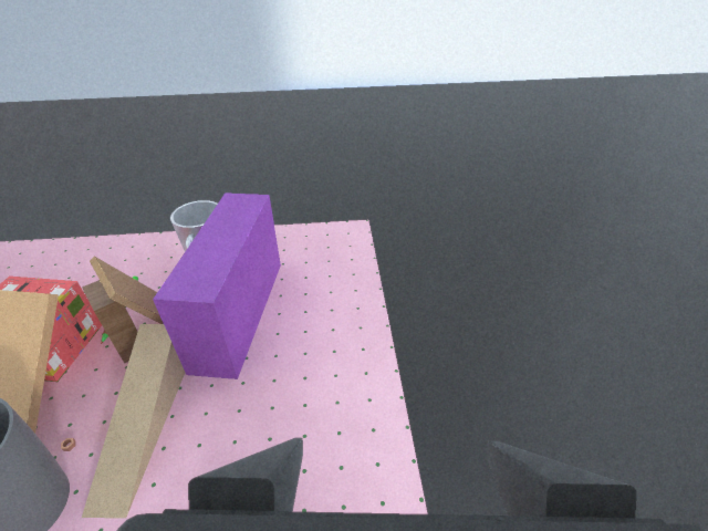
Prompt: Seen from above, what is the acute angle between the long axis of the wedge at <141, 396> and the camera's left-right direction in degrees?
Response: About 88 deg

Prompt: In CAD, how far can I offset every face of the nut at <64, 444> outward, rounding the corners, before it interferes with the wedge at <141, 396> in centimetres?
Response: About 4.7 cm

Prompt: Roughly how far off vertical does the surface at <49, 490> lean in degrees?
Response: About 4 deg

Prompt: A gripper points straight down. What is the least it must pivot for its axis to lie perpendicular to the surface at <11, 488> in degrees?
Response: About 88 deg

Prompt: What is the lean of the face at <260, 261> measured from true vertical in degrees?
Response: About 0 deg

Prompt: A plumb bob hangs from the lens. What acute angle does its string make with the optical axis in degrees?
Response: About 51 deg

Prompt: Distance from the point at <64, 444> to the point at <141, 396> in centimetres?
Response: About 10.3 cm

